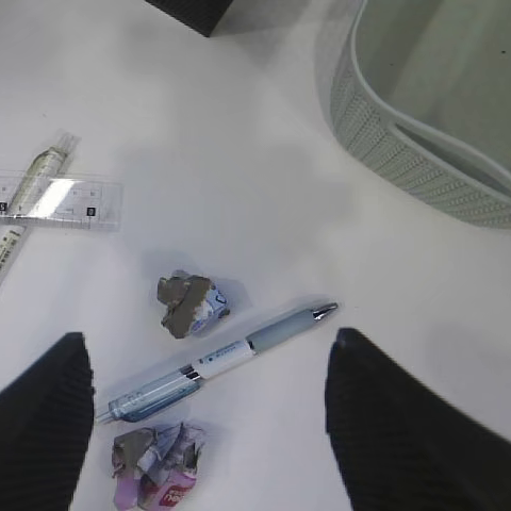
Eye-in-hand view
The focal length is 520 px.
the blue-grey pen located at (159,394) sideways distance from gripper = Left by 24 millimeters.
up/down move to align with the blue-grey pen located at (159,394) (tool frame) = Down by 123 millimeters.
